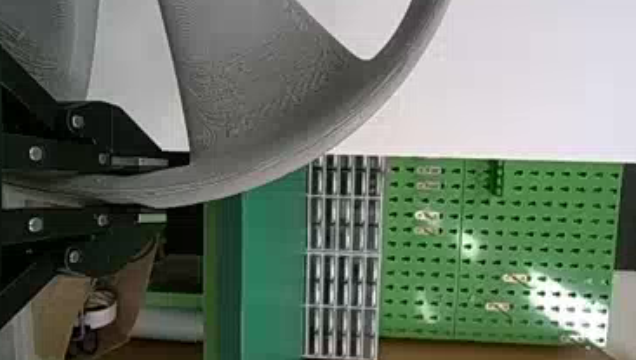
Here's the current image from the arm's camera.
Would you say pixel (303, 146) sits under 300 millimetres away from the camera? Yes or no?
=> Yes.
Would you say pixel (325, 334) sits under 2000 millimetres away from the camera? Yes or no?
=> Yes.
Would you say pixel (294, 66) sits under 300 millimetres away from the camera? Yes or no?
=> Yes.
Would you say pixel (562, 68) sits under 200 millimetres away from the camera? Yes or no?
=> No.
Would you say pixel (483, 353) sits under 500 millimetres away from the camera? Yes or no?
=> No.
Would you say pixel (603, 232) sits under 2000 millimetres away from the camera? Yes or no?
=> Yes.
